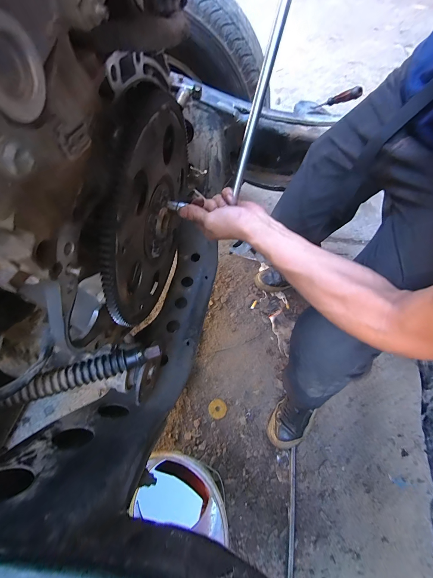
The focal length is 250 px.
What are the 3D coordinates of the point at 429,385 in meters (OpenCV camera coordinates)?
(0.424, 0.191, 0.492)

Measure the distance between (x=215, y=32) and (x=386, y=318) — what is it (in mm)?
859

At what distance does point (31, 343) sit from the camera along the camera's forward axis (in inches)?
16.17

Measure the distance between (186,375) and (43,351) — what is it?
11.51 inches

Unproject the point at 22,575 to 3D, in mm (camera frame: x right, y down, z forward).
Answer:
(-148, 218, 188)

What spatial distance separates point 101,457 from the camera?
12.53 inches

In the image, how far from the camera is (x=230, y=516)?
2.268 feet

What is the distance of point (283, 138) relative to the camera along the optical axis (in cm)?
59.2

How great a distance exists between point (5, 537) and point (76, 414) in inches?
7.97

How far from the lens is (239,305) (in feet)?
3.281

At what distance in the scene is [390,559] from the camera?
651 mm

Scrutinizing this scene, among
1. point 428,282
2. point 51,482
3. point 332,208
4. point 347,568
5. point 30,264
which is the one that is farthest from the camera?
point 347,568

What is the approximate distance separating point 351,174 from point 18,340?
664mm

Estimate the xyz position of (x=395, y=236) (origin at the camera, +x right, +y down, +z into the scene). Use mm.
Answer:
(266, -78, 367)

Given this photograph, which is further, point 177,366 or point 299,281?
point 177,366

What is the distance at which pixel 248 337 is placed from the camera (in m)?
0.935

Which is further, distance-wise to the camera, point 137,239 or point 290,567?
point 290,567

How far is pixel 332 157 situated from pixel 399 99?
0.120 metres

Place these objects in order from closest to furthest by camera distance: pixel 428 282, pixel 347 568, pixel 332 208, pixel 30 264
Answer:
pixel 30 264
pixel 428 282
pixel 332 208
pixel 347 568

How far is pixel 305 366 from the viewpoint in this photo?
15.35 inches

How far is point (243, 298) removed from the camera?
1.010 metres

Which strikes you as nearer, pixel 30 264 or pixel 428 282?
pixel 30 264

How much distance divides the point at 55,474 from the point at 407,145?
0.640 metres
